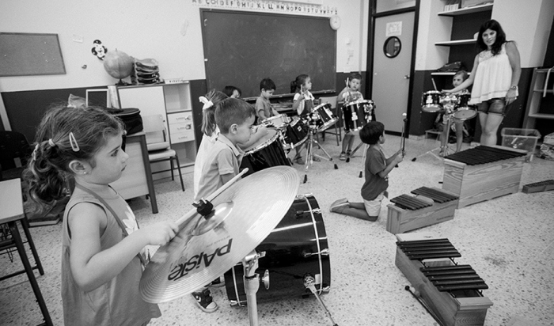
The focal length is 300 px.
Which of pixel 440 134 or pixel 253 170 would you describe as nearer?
pixel 253 170

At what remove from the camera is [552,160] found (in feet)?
12.3

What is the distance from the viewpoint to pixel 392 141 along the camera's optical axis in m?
5.21

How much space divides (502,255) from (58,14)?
446 cm

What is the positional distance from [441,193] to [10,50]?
13.9 feet

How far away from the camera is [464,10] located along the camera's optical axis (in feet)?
14.6

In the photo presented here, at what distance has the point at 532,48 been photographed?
390 cm

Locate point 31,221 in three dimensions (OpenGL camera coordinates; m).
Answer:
(-2.22, -0.53, -2.75)

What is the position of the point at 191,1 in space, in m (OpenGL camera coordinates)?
(-1.08, 2.05, -3.87)

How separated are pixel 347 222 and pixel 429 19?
12.7 ft

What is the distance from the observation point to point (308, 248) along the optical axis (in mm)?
1447

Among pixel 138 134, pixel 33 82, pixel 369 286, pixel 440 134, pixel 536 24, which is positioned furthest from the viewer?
pixel 440 134

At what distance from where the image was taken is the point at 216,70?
13.9ft

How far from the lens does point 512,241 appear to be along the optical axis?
2.12 meters

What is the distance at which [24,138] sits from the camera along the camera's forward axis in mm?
3008

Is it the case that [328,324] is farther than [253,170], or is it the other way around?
[253,170]

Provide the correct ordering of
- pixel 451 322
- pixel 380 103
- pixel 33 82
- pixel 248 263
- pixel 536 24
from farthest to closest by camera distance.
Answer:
pixel 380 103
pixel 536 24
pixel 33 82
pixel 451 322
pixel 248 263

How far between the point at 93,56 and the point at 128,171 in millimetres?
1624

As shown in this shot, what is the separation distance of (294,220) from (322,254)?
0.68 feet

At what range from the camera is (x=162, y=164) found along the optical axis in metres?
3.96

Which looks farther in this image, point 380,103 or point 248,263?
point 380,103

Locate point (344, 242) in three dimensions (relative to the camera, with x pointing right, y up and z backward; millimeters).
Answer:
(492, -578, -2211)

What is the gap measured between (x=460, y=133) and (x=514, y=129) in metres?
0.68
